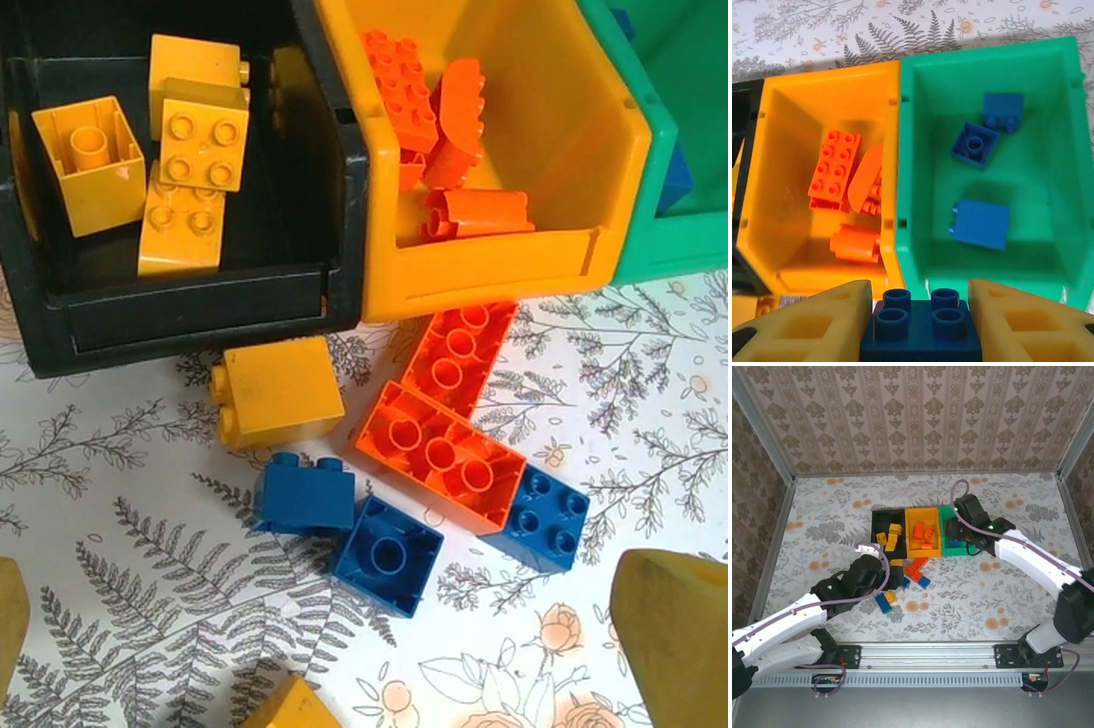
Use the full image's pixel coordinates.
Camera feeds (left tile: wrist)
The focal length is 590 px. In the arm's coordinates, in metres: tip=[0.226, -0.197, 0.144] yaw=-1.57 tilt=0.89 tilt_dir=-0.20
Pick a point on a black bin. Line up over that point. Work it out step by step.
Black bin: pixel (181, 311)
Where the gripper would land: (231, 604)
Error right in the picture ≈ -0.025 m
Error up in the picture ≈ 0.092 m
Picture right, in the arm's axes = (cos(yaw), sin(yaw)) = (cos(-1.57), sin(-1.57)) = (0.001, -1.000)
Picture up, in the arm's axes = (-sin(yaw), cos(yaw)) = (1.000, 0.001)
Move = error right · picture right + error up · picture up = -0.025 · (0.001, -1.000) + 0.092 · (1.000, 0.001) = (0.092, 0.025) m
New position = tip + move = (0.226, -0.197) + (0.092, 0.025) = (0.318, -0.172) m
Distance to move = √(0.092² + 0.025²) = 0.095 m
Lined up before the move (within 0.02 m)? 0.095 ≥ 0.02, so no
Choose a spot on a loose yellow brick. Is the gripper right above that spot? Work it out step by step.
Loose yellow brick: pixel (276, 391)
Where the gripper would land: (231, 604)
Error right in the picture ≈ 0.010 m
Error up in the picture ≈ 0.069 m
Picture right, in the arm's axes = (cos(yaw), sin(yaw)) = (cos(-1.57), sin(-1.57)) = (0.001, -1.000)
Picture up, in the arm's axes = (-sin(yaw), cos(yaw)) = (1.000, 0.001)
Move = error right · picture right + error up · picture up = 0.010 · (0.001, -1.000) + 0.069 · (1.000, 0.001) = (0.069, -0.010) m
New position = tip + move = (0.226, -0.197) + (0.069, -0.010) = (0.295, -0.207) m
Distance to move = √(0.069² + (-0.010)²) = 0.070 m
Lined up (within 0.02 m)? 0.070 ≥ 0.02, so no
